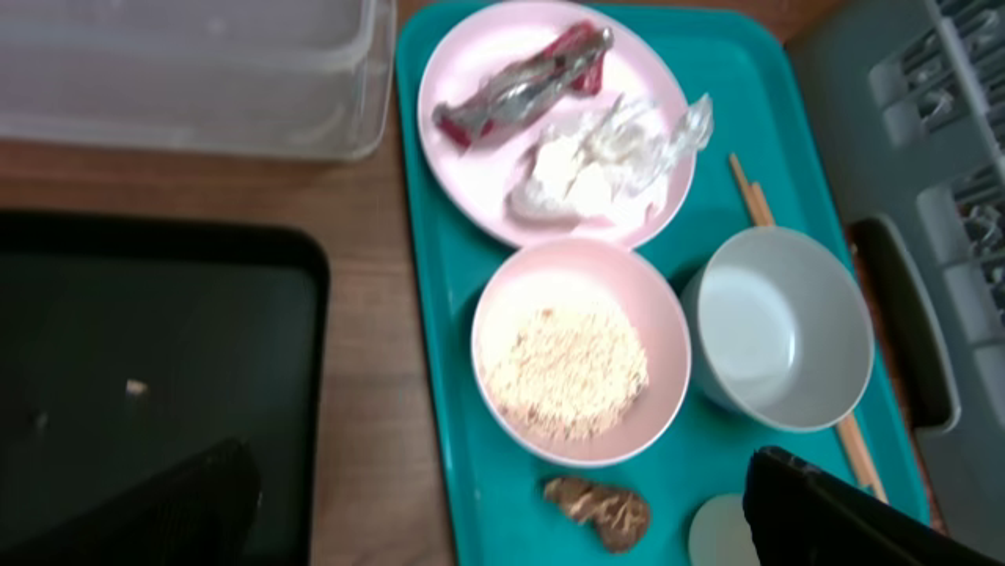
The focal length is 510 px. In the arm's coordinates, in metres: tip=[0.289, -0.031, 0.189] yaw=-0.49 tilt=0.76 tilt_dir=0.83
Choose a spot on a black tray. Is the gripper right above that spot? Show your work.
Black tray: pixel (173, 307)
Where the gripper would land: (419, 440)
Offset right in the picture ≈ -0.134 m
Offset up in the picture ≈ 0.067 m
Picture right, in the arm's axes = (cos(yaw), sin(yaw)) = (cos(-0.49), sin(-0.49)) = (0.882, -0.471)
Picture up, in the arm's axes = (-sin(yaw), cos(yaw)) = (0.471, 0.882)
Move = offset right × picture right + offset up × picture up = -0.134 × (0.882, -0.471) + 0.067 × (0.471, 0.882) = (-0.087, 0.122) m
Target = tip + move = (0.289, -0.031) + (-0.087, 0.122) = (0.202, 0.091) m
Length of the move = √((-0.087)² + 0.122²) = 0.150 m
Lined up (within 0.02 m)? 0.150 ≥ 0.02, so no
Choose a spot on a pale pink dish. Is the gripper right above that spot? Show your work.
Pale pink dish: pixel (511, 29)
Where the gripper would land: (419, 440)
Offset right in the picture ≈ 0.047 m
Offset up in the picture ≈ 0.271 m
Picture right, in the arm's axes = (cos(yaw), sin(yaw)) = (cos(-0.49), sin(-0.49)) = (0.882, -0.471)
Picture up, in the arm's axes = (-sin(yaw), cos(yaw)) = (0.471, 0.882)
Move = offset right × picture right + offset up × picture up = 0.047 × (0.882, -0.471) + 0.271 × (0.471, 0.882) = (0.169, 0.217) m
Target = tip + move = (0.289, -0.031) + (0.169, 0.217) = (0.458, 0.186) m
Length of the move = √(0.169² + 0.217²) = 0.275 m
Lined up (within 0.02 m)? 0.275 ≥ 0.02, so no
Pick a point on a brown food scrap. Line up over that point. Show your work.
Brown food scrap: pixel (599, 503)
Where the gripper would land: (419, 440)
Offset right in the picture ≈ 0.092 m
Offset up in the picture ≈ -0.032 m
Picture right, in the arm's axes = (cos(yaw), sin(yaw)) = (cos(-0.49), sin(-0.49)) = (0.882, -0.471)
Picture up, in the arm's axes = (-sin(yaw), cos(yaw)) = (0.471, 0.882)
Move = offset right × picture right + offset up × picture up = 0.092 × (0.882, -0.471) + (-0.032) × (0.471, 0.882) = (0.066, -0.072) m
Target = tip + move = (0.289, -0.031) + (0.066, -0.072) = (0.355, -0.103) m
Length of the move = √(0.066² + (-0.072)²) = 0.098 m
Lined up before the move (within 0.02 m)? 0.098 ≥ 0.02, so no
